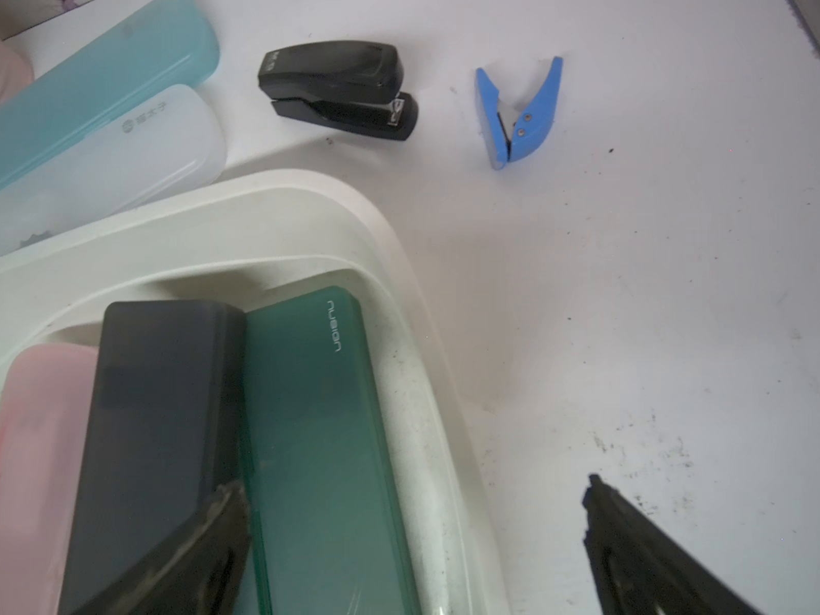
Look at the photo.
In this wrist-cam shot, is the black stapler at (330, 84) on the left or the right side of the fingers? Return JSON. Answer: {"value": "left"}
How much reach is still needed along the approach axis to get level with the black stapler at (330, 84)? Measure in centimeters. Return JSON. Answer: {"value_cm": 18.1}
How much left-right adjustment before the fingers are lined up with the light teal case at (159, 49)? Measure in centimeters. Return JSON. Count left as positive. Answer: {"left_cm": 20.1}
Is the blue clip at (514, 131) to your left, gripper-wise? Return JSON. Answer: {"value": false}
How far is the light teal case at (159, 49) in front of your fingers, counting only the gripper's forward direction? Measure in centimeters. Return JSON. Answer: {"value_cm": 26.5}
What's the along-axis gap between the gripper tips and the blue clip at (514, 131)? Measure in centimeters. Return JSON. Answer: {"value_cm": 16.0}
